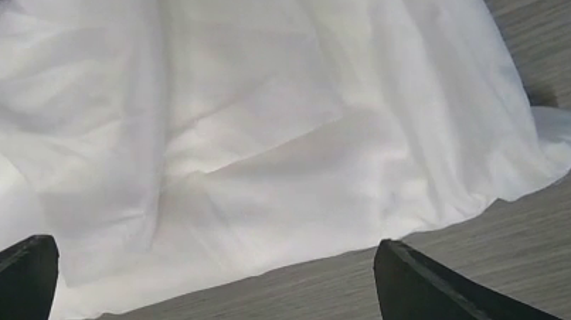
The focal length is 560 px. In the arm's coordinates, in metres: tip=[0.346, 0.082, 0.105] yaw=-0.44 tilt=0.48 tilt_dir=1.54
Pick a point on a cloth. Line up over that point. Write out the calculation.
Cloth: pixel (251, 74)
Spot straight below the gripper: (255, 151)
Gap right in the picture ≈ -0.003 m
Gap up in the picture ≈ 0.030 m
Picture right, in the arm's axes = (cos(yaw), sin(yaw)) = (cos(-0.44), sin(-0.44)) = (0.905, -0.426)
Picture up, in the arm's axes = (-sin(yaw), cos(yaw)) = (0.426, 0.905)
Move = gap right × picture right + gap up × picture up = -0.003 × (0.905, -0.426) + 0.030 × (0.426, 0.905) = (0.010, 0.028) m
Goal = tip + move = (0.346, 0.082) + (0.010, 0.028) = (0.356, 0.110) m
Length of the move = √(0.010² + 0.028²) = 0.030 m
Lined up before moving (within 0.02 m)? 0.030 ≥ 0.02, so no
